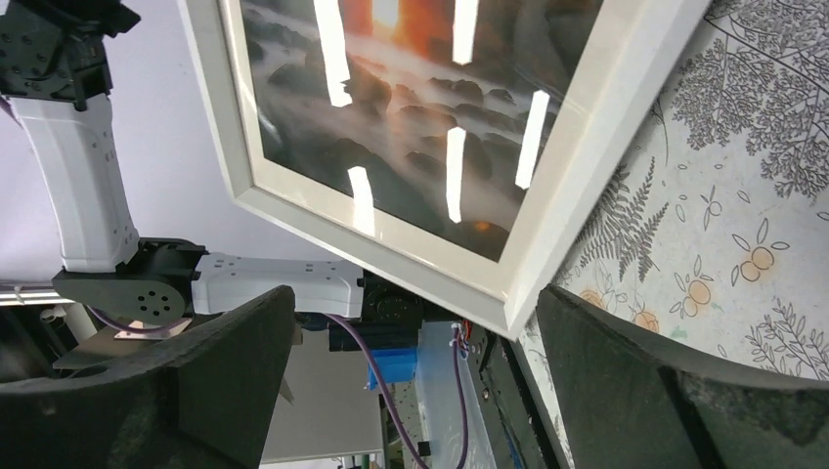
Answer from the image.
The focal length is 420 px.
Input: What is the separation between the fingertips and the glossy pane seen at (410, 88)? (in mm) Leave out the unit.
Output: 216
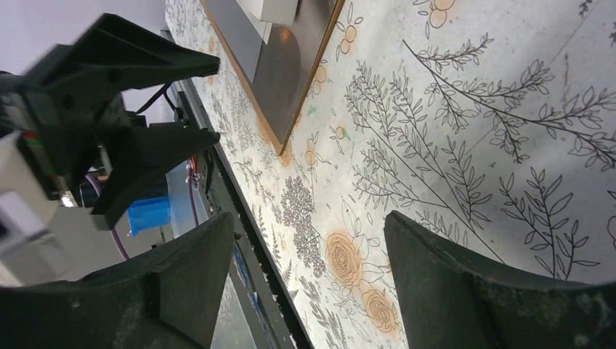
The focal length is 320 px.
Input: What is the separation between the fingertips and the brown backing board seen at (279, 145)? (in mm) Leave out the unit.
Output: 136
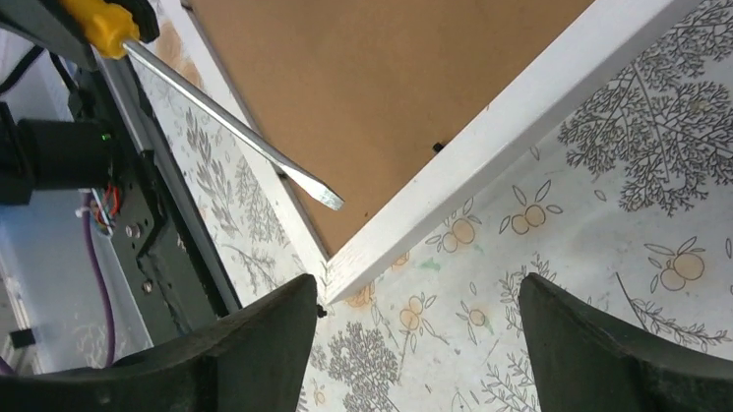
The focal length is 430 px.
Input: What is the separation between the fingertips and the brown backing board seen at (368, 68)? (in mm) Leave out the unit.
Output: 111
